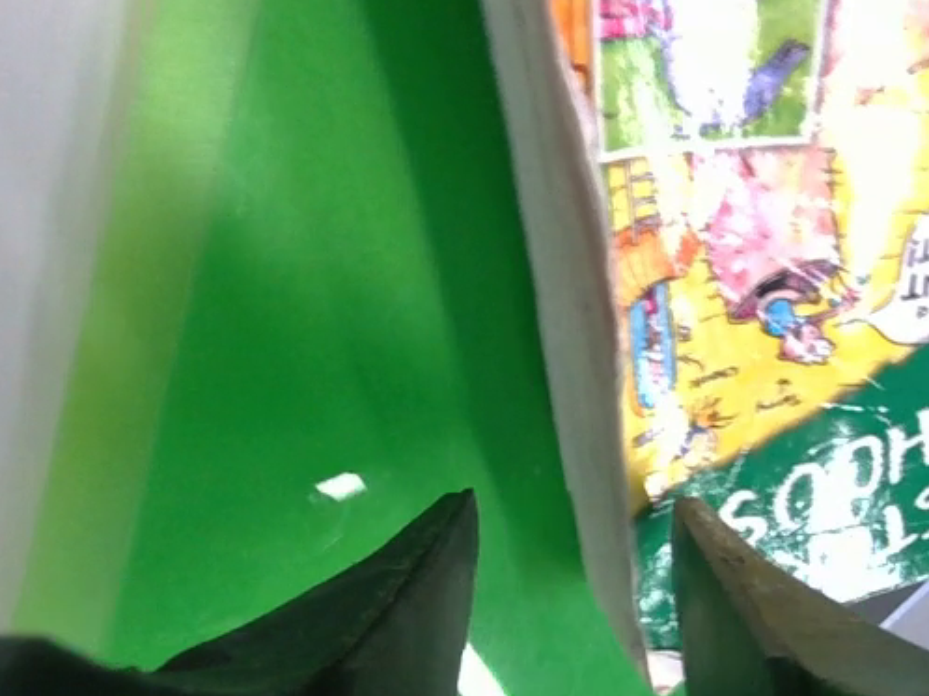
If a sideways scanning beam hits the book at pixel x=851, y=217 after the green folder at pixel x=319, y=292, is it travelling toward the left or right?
right

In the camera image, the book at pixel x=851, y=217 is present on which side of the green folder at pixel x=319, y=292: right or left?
right

